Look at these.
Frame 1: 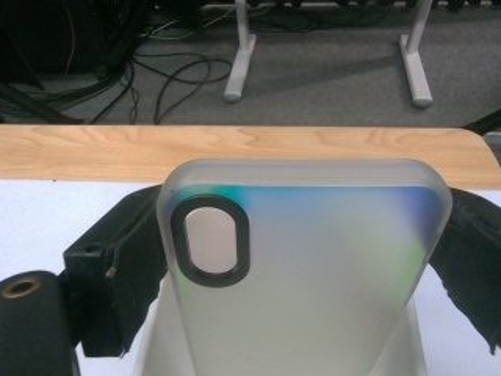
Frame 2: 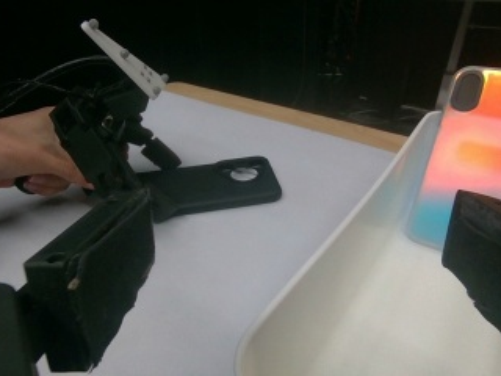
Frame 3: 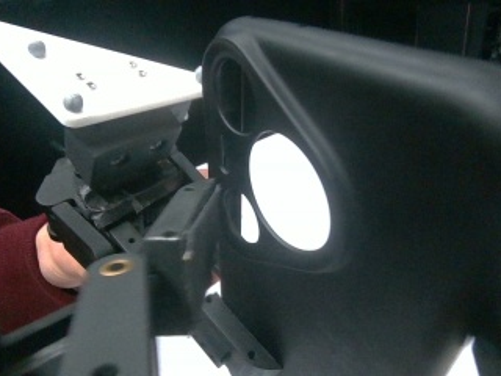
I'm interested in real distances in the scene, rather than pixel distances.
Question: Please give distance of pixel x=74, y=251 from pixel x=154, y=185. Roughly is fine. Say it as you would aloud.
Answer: Forty-eight millimetres.

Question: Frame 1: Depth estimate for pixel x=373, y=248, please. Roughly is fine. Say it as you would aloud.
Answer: Seventy-five millimetres.

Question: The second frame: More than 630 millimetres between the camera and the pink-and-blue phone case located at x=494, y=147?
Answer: No.

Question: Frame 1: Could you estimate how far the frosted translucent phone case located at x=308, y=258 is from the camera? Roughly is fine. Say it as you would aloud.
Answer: Seventy-seven millimetres.

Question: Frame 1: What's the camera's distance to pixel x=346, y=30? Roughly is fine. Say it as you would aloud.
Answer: One thousand six hundred seventy-nine millimetres.

